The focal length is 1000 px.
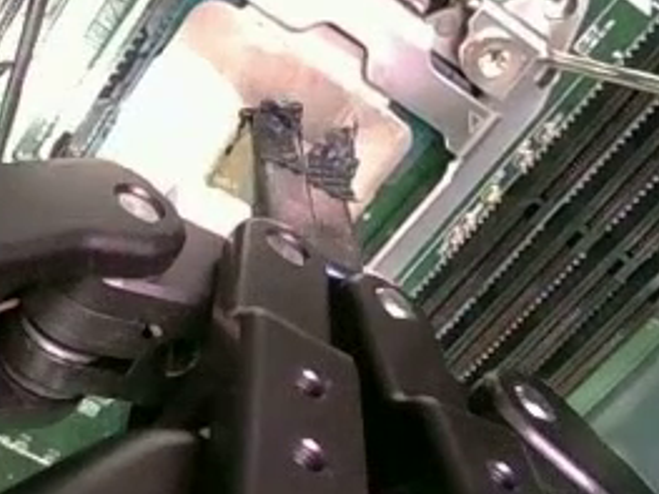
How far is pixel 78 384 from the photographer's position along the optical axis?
0.106 m

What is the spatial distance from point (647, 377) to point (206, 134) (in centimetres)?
10.0

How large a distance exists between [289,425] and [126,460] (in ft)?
0.047

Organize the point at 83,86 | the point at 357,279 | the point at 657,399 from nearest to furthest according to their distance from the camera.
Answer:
the point at 357,279
the point at 83,86
the point at 657,399

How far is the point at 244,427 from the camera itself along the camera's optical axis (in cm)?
8.2

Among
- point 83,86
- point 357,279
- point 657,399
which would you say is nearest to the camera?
point 357,279

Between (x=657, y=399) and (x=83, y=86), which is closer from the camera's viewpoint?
(x=83, y=86)

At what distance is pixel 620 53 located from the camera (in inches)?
6.70

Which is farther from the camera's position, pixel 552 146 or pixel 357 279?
pixel 552 146

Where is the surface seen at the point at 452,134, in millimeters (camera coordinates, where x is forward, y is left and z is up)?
(166, -19, 18)

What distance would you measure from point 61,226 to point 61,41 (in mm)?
68

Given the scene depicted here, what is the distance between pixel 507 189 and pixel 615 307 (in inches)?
1.28

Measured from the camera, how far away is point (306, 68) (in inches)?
6.27

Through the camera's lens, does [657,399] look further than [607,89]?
Yes

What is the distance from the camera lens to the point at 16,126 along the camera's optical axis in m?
0.163

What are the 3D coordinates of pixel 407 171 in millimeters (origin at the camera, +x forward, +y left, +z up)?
(173, -13, 13)

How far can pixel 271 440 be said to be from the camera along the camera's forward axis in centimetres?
8.2

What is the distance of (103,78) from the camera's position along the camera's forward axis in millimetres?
160

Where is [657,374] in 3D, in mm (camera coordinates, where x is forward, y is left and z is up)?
(199, -62, -25)

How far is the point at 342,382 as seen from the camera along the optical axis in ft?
0.320

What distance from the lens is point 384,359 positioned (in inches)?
4.44

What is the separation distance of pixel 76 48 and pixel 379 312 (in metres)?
0.071
